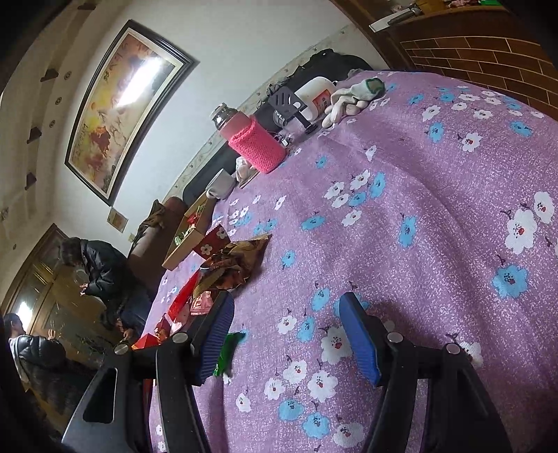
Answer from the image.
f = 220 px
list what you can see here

A flowered purple tablecloth, shiny packets, a cardboard box, a white mug, a pink-covered container, a framed picture and people in dark jackets.

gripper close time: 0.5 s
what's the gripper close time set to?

It's set to 0.5 s.

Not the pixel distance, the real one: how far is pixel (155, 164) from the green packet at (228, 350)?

2107 mm

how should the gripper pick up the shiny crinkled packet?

Pinch it gently by an edge so the contents don't get crushed.

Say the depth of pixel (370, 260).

144 mm

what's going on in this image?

A tilted view from a gripper over a table with a floral cloth, with assorted household items along its far side and people in the background.

